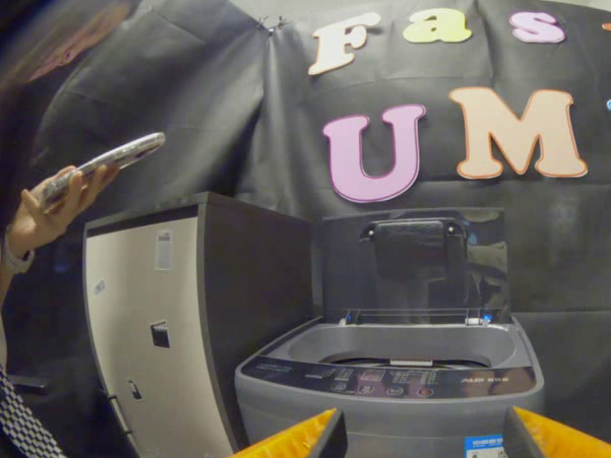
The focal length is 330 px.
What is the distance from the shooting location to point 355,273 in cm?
56.7

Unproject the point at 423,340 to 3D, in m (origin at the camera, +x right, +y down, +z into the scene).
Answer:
(0.178, 0.201, 0.469)

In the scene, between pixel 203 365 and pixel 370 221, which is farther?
pixel 370 221

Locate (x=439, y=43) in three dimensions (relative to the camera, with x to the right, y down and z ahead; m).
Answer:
(0.319, -0.660, 0.803)

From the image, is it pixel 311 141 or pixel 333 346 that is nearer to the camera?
pixel 333 346

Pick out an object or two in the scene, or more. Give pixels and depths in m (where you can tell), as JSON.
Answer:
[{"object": "tall cabinet", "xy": [178, 337], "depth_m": 0.392}, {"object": "grey top-loading washing machine", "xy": [403, 429], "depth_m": 0.240}, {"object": "phone", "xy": [130, 152]}, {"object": "person", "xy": [45, 220]}]

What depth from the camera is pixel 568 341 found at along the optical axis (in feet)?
1.75

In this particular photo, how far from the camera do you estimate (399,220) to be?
522 millimetres

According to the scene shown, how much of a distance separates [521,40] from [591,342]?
1.00 meters

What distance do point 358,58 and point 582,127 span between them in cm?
68.4

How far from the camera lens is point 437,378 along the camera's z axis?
0.905 feet

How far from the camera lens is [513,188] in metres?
0.65

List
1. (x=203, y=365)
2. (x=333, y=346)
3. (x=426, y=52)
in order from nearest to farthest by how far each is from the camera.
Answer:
(x=203, y=365), (x=333, y=346), (x=426, y=52)

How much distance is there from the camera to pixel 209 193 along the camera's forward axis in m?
0.39

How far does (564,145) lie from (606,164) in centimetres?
12.0

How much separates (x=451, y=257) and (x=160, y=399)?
21.01 inches

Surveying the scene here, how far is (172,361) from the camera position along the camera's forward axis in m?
0.40

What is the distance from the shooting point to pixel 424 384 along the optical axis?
27.2cm
